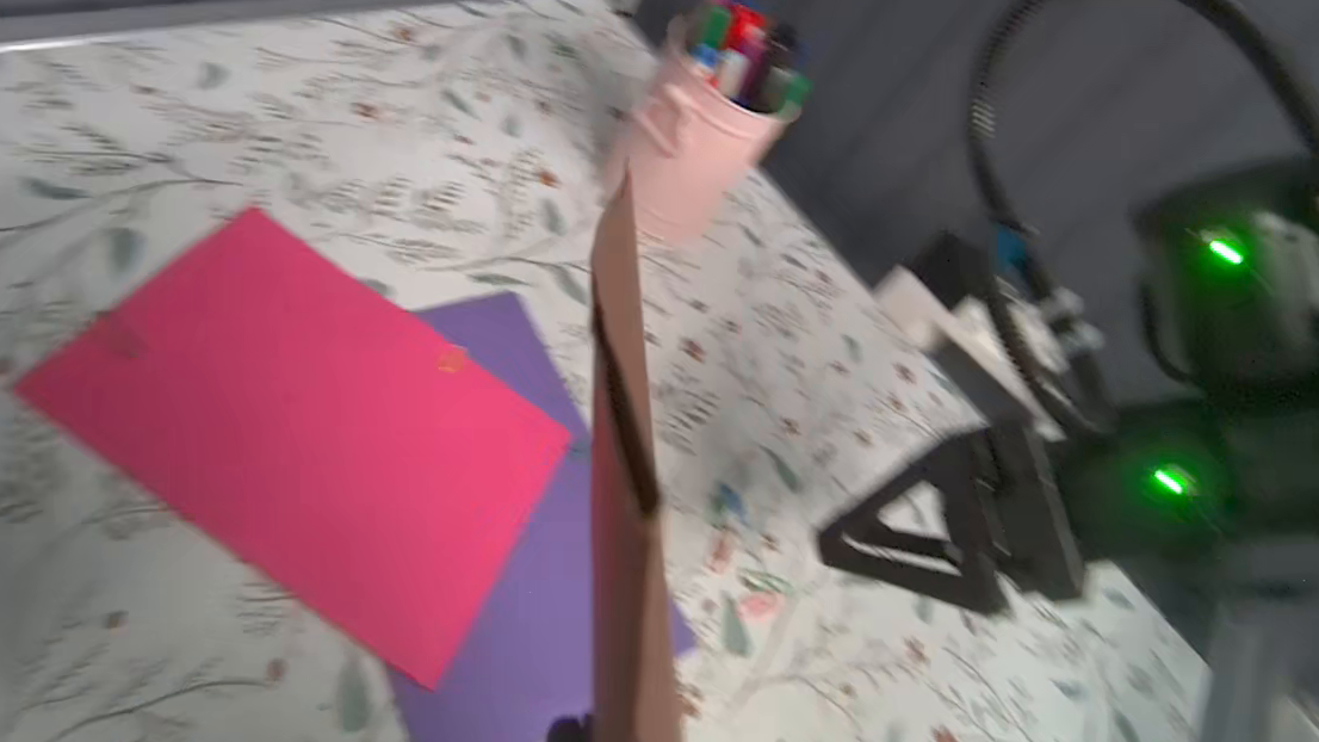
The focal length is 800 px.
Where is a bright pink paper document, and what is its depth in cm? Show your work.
Position in the image: (352, 455)
Edge pixels: (131, 294), (504, 563)
Size in pixels = √((504 - 131)² + (563 - 294)²) = 460 px
True size ≈ 21.2 cm
Depth = focal length · true size / size in pixels = 800 · 21.2 / 460 = 36.9 cm
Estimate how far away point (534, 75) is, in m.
0.630
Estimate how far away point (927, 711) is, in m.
0.441
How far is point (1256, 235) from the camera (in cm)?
27.3
